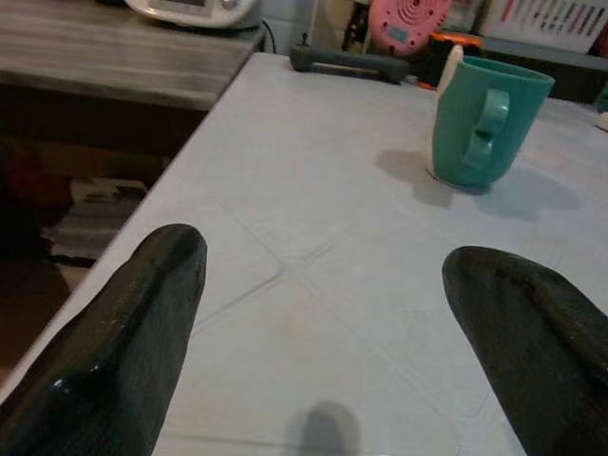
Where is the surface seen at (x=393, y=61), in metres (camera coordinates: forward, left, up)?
(0.629, -0.141, 0.273)

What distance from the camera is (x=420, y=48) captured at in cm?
67.3

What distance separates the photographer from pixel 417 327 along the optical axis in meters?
0.186

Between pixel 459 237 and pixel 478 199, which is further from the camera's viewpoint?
pixel 478 199

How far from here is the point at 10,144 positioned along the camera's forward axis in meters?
1.015

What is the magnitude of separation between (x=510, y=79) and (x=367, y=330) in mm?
202

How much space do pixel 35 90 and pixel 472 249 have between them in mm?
508

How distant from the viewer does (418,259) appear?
232mm

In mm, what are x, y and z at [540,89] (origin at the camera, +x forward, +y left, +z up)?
(268, -163, 97)

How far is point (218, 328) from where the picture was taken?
0.547ft

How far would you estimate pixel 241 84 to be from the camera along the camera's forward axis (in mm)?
509

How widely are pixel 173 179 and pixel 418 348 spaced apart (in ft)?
0.639

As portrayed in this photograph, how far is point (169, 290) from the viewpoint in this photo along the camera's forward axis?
0.075 meters

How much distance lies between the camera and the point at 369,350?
0.170 meters

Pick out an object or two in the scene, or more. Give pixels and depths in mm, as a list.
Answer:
- mug [481, 123]: 265 mm

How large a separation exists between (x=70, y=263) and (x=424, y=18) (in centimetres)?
89.3

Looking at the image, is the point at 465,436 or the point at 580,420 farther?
the point at 465,436
